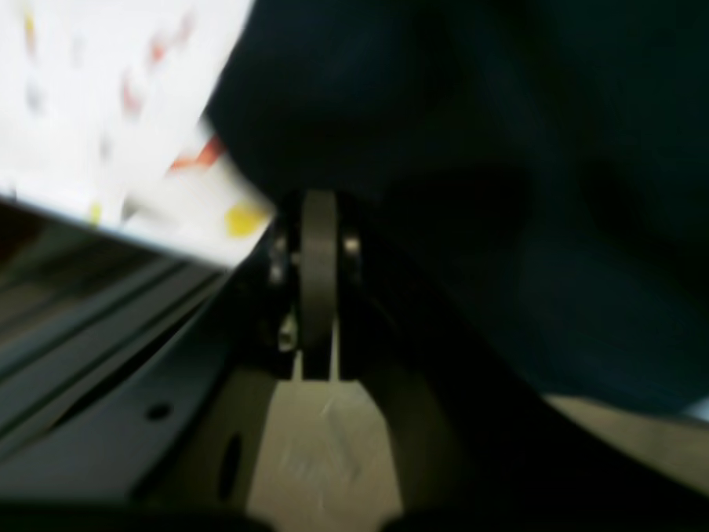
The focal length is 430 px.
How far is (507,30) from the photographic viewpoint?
4.22 inches

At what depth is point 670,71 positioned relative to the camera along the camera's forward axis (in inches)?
4.13

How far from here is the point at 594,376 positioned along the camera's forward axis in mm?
132

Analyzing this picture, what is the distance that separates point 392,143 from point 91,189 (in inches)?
4.63

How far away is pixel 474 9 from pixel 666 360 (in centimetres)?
11.2

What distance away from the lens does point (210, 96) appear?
13.3cm

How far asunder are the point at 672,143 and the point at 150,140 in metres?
0.154

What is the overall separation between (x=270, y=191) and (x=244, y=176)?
0.034 ft

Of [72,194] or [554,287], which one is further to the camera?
[72,194]

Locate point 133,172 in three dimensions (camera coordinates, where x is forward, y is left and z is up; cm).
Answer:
(15.1, 8.1, 3.4)

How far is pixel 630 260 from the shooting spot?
0.403ft

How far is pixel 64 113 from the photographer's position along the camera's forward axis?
0.486 feet

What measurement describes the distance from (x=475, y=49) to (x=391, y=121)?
0.027 meters

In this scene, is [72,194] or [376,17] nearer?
[376,17]

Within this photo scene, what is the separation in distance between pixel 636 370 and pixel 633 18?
0.313 ft

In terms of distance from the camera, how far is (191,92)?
0.134 m

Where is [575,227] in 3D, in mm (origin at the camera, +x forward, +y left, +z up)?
(122, -60, 11)

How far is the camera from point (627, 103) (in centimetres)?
10.9

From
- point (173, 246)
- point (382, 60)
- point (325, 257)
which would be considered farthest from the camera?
point (173, 246)

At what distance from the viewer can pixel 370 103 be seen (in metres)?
0.121

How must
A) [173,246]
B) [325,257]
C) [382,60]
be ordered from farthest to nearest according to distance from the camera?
[173,246], [382,60], [325,257]

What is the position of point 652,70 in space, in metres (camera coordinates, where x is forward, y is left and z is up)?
(0.105, -0.070, 0.046)
